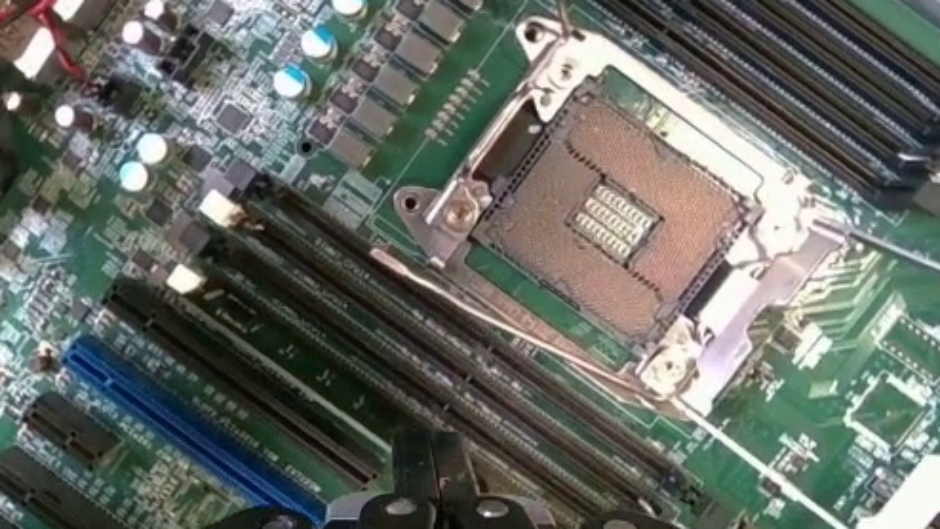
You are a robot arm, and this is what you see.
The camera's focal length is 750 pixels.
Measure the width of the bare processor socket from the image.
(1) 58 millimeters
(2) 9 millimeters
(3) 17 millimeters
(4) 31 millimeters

(1)

